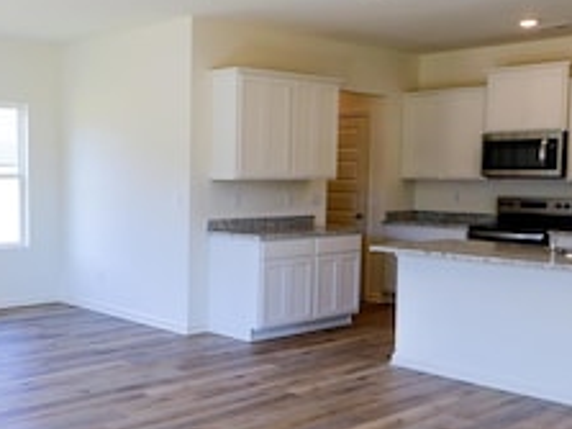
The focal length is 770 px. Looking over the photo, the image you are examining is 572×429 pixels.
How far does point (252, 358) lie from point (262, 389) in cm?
78

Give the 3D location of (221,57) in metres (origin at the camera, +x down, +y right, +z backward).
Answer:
(-1.31, -0.56, -6.48)

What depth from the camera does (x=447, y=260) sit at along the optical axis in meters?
5.52

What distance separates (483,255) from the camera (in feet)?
17.3

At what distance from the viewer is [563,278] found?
5.12 metres

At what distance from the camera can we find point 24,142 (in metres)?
7.28

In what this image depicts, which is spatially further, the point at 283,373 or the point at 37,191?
the point at 37,191

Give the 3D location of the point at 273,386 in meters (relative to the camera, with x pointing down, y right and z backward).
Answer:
(1.11, -0.11, -5.04)

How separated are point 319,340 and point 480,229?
220 centimetres

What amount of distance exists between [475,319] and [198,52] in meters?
2.92

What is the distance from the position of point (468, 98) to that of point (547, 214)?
1.31m

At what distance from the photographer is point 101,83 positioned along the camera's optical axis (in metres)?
7.06

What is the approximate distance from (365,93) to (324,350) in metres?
3.05

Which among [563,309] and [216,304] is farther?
[216,304]

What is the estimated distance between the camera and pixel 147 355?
18.6 ft

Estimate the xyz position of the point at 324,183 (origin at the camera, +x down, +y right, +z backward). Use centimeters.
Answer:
(-30, 33, -773)

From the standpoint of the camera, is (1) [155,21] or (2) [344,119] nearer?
(1) [155,21]

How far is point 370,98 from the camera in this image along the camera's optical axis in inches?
329

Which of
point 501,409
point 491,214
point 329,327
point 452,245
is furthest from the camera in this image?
point 491,214

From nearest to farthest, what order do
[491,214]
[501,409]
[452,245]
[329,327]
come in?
[501,409], [452,245], [329,327], [491,214]

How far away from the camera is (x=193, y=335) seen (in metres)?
6.40

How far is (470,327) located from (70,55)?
4.49 metres

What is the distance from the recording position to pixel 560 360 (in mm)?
5115
